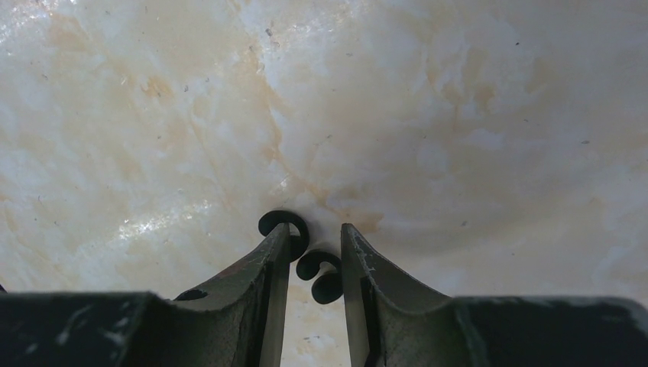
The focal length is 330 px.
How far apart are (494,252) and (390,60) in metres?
0.097

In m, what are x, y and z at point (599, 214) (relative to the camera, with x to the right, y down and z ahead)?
(0.112, 0.012, 0.133)

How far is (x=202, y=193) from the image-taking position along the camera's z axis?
6.72 inches

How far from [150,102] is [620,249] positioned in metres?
0.218

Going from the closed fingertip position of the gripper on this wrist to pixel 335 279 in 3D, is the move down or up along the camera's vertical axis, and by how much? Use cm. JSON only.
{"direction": "down", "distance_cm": 2.7}

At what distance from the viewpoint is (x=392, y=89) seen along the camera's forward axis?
0.429 ft

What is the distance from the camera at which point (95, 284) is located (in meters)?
0.220

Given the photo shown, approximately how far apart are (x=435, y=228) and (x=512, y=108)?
59 millimetres

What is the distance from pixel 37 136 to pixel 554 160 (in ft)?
0.831

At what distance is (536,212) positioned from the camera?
0.454 feet

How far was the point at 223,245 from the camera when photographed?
0.182m

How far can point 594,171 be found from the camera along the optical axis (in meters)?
0.127

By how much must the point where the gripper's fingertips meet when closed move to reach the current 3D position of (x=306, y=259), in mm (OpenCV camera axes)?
(-5, 17, 17)

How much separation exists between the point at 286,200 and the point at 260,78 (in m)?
0.058

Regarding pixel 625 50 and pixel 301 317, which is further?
pixel 301 317

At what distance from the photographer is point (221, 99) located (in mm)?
148

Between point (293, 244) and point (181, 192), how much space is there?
0.065m

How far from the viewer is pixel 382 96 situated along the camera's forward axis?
133 mm

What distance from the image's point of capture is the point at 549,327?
0.032 m

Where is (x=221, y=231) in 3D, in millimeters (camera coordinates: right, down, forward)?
(-55, 24, 178)

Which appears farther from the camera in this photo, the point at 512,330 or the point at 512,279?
the point at 512,279

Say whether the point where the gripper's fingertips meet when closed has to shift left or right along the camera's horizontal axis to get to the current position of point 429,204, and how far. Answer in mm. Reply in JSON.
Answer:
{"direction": "right", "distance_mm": 51}

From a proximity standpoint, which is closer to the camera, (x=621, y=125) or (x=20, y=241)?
(x=621, y=125)

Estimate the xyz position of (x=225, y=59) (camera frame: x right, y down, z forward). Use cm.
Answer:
(-4.2, -5.4, 14.0)

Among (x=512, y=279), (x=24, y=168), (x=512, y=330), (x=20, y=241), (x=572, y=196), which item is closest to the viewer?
(x=512, y=330)

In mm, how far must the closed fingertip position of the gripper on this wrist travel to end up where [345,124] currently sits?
49

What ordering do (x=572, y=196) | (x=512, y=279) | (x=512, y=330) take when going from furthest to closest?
(x=512, y=279) > (x=572, y=196) > (x=512, y=330)
